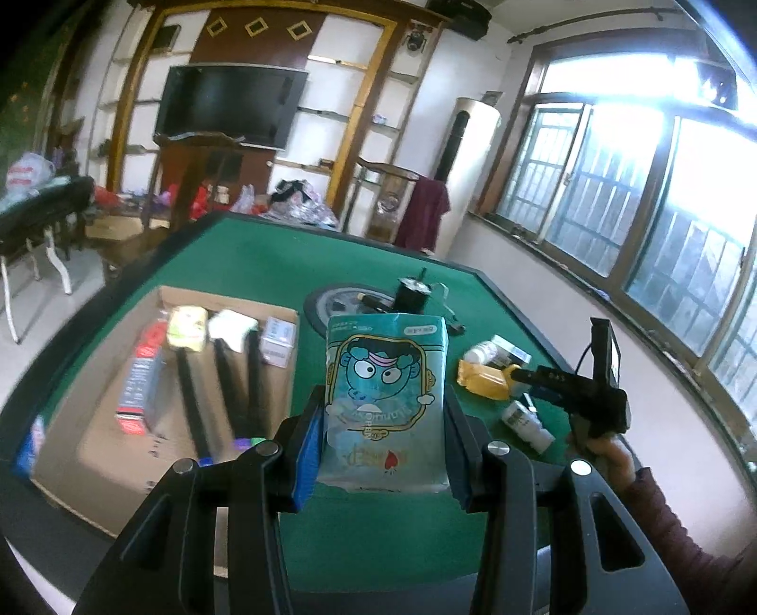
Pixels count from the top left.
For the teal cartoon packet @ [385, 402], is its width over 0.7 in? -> Yes.
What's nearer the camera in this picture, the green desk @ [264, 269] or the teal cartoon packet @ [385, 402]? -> teal cartoon packet
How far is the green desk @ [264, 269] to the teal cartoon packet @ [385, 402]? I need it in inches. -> 18.1
